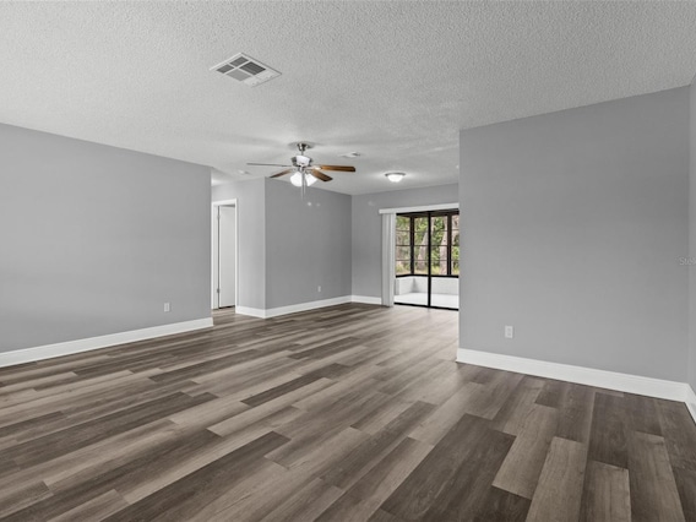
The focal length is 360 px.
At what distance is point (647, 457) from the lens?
2.28 meters

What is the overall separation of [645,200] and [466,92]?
5.97ft

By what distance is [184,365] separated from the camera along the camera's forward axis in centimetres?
386

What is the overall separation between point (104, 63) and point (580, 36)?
3.30 metres

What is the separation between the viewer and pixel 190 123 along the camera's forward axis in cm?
386

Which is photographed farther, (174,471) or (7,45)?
(7,45)

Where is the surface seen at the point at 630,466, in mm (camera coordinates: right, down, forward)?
(1633, 1190, 2186)

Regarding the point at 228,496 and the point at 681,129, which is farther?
the point at 681,129

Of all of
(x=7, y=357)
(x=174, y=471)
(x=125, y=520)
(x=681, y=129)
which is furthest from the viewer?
(x=7, y=357)

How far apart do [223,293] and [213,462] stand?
244 inches

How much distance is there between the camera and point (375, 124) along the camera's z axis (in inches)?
158

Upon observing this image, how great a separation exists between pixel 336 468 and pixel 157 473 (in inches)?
39.2

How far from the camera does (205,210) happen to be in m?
5.78

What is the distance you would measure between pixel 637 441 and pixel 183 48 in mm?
4023

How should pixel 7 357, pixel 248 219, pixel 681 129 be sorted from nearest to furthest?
pixel 681 129
pixel 7 357
pixel 248 219

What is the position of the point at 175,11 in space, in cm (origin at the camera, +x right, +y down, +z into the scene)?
(-101, -146, 207)

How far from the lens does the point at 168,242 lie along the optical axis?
5.29 meters

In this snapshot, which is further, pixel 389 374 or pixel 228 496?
pixel 389 374

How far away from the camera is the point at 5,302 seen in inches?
148

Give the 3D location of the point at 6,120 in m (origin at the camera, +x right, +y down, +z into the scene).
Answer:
(-3.63, -1.49, 3.68)

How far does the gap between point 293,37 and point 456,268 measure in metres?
7.98

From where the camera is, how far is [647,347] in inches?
129

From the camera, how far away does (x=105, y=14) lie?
2.07 meters
